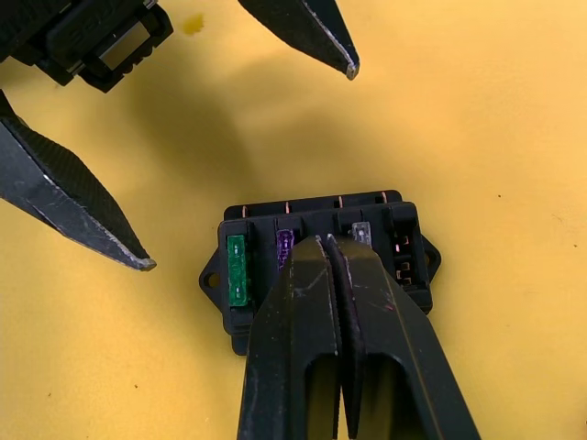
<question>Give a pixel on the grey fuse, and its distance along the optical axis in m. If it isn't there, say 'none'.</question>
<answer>column 361, row 232, 0.116 m</answer>
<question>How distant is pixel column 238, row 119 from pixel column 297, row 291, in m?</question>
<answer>From pixel column 297, row 291 to pixel column 238, row 119 it is 0.097 m.</answer>
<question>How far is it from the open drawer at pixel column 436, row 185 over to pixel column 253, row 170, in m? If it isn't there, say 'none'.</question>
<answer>none</answer>
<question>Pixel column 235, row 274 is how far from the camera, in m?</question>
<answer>The depth at pixel column 235, row 274 is 0.111 m.</answer>
